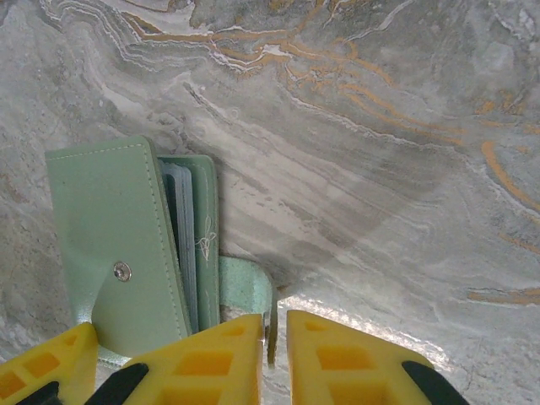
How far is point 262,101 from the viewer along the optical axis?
12.4cm

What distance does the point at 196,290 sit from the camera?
0.135 meters

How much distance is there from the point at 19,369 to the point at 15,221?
9.1 cm

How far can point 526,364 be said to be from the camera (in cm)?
10.7

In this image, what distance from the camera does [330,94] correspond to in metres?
0.115

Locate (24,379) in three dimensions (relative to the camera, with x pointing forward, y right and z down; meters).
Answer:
(0.118, -0.089, 0.064)

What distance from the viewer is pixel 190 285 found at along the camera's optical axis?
13.2 centimetres

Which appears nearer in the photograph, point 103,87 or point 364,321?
point 364,321

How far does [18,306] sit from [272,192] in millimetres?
172

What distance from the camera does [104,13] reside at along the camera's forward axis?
142mm

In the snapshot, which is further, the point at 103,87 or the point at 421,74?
the point at 103,87

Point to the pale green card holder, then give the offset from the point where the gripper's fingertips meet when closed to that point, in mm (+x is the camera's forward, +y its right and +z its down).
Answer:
(110, 236), offset (39, -66, -22)

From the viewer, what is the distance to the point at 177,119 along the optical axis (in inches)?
5.39

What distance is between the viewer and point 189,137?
0.136 meters

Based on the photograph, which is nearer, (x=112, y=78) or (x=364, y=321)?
(x=364, y=321)

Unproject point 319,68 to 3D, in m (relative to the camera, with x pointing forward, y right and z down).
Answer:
(0.115, 0.017, -0.047)

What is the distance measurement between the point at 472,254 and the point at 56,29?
0.649 ft

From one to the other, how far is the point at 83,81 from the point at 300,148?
10.8 cm
